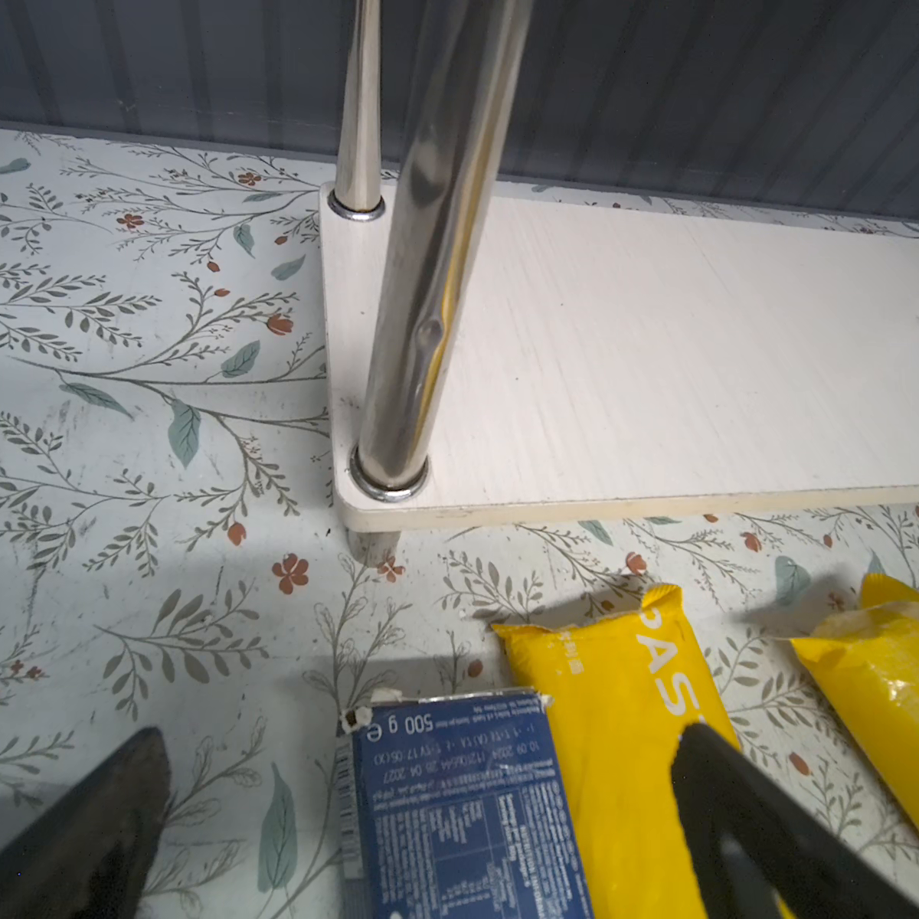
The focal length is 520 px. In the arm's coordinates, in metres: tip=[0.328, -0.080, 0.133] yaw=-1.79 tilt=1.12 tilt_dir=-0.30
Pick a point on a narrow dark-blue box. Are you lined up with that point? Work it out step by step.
Narrow dark-blue box: at (465, 804)
Going straight down, the gripper lands at: (374, 801)
Offset right in the image ≈ 0.030 m
Offset up in the image ≈ -0.001 m
Image right, in the arm's axes = (cos(yaw), sin(yaw)) = (cos(-1.79), sin(-1.79)) = (-0.217, -0.976)
Image up, in the arm's axes = (-sin(yaw), cos(yaw)) = (0.976, -0.217)
Move = offset right × image right + offset up × image up = 0.030 × (-0.217, -0.976) + (-0.001) × (0.976, -0.217) = (-0.007, -0.029) m
New position = tip + move = (0.328, -0.080) + (-0.007, -0.029) = (0.321, -0.109) m
Distance to move = √((-0.007)² + (-0.029)²) = 0.030 m
Lined up (within 0.02 m)? 0.030 ≥ 0.02, so no
